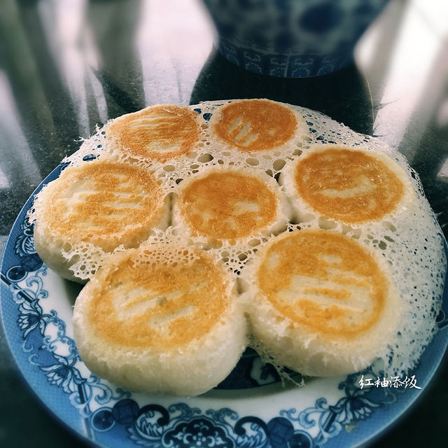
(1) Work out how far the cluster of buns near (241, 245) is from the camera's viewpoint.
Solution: 33.2 cm.
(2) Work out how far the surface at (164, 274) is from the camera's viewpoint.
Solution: 32.3 cm.
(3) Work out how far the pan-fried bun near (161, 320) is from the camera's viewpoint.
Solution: 30.6 cm.
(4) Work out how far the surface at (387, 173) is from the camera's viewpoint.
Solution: 36.5 cm.
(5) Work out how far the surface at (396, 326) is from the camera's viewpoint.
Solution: 30.6 cm.
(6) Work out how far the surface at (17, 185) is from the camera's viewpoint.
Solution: 43.1 cm.
